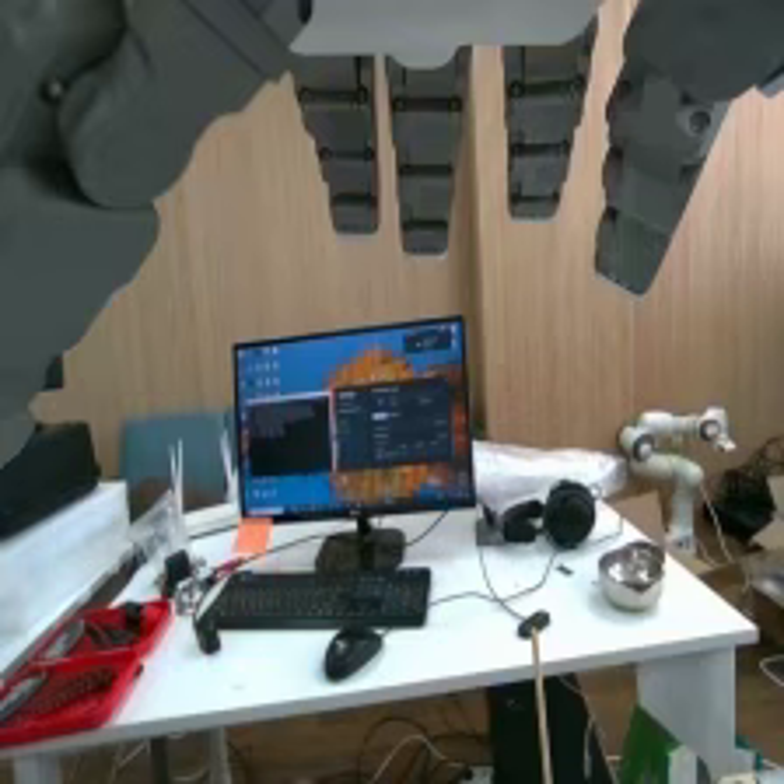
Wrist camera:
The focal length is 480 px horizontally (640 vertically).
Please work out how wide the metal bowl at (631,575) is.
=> Just about 4.3 in.
